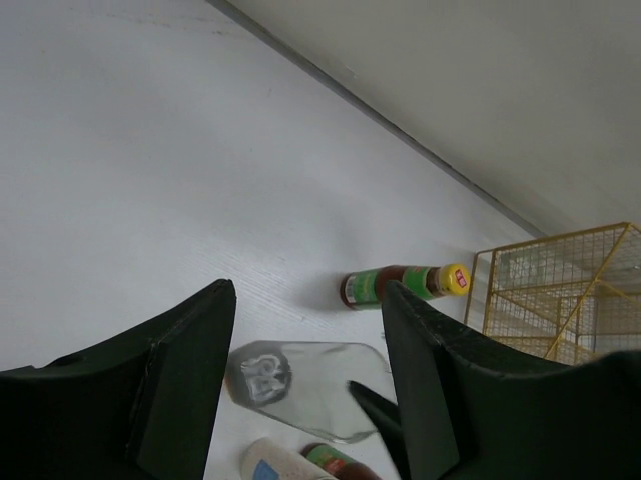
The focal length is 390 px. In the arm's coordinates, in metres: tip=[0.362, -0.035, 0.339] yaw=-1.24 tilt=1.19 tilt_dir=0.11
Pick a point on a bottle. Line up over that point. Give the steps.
Bottle: pixel (431, 282)
Where the gripper would land: (173, 323)
Error right in the image ≈ 0.221 m
Error up in the image ≈ 0.038 m
Image right, in the arm's axes = (cos(yaw), sin(yaw)) = (cos(-1.24), sin(-1.24)) = (0.325, -0.946)
Image up, in the arm's axes = (-sin(yaw), cos(yaw)) = (0.946, 0.325)
Move = error right × image right + error up × image up = 0.221 × (0.325, -0.946) + 0.038 × (0.946, 0.325) = (0.108, -0.197) m
Target = tip + move = (0.362, -0.035) + (0.108, -0.197) = (0.470, -0.232) m
Length of the move = √(0.108² + (-0.197)²) = 0.225 m
Lined up to begin with (within 0.02 m)? 0.225 ≥ 0.02, so no
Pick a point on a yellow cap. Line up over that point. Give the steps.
Yellow cap: pixel (453, 275)
Where the gripper would land: (173, 323)
Error right in the image ≈ 0.228 m
Error up in the image ≈ 0.042 m
Image right, in the arm's axes = (cos(yaw), sin(yaw)) = (cos(-1.24), sin(-1.24)) = (0.325, -0.946)
Image up, in the arm's axes = (-sin(yaw), cos(yaw)) = (0.946, 0.325)
Move = error right × image right + error up × image up = 0.228 × (0.325, -0.946) + 0.042 × (0.946, 0.325) = (0.114, -0.202) m
Target = tip + move = (0.362, -0.035) + (0.114, -0.202) = (0.476, -0.237) m
Length of the move = √(0.114² + (-0.202)²) = 0.232 m
Lined up to begin with (within 0.02 m)? 0.232 ≥ 0.02, so no
